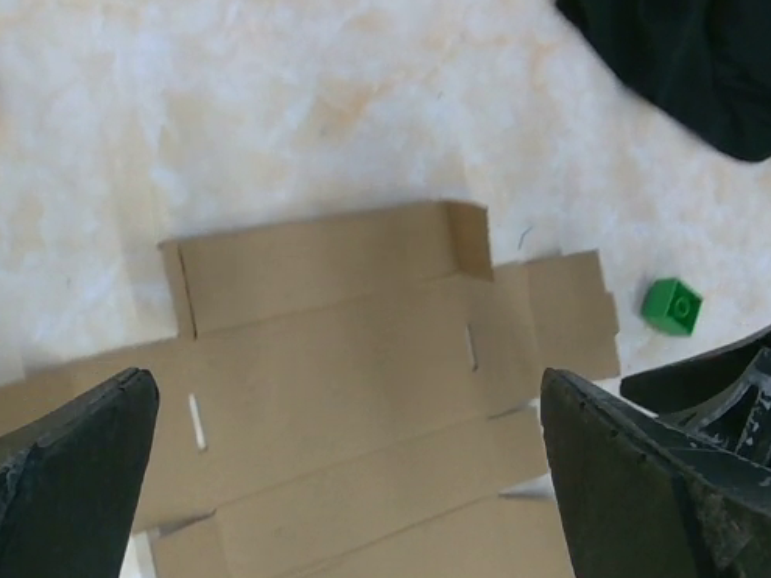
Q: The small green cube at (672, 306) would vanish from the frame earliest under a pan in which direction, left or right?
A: Left
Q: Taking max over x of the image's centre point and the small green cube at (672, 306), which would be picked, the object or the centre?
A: The object
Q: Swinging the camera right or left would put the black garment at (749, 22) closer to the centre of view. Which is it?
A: Right
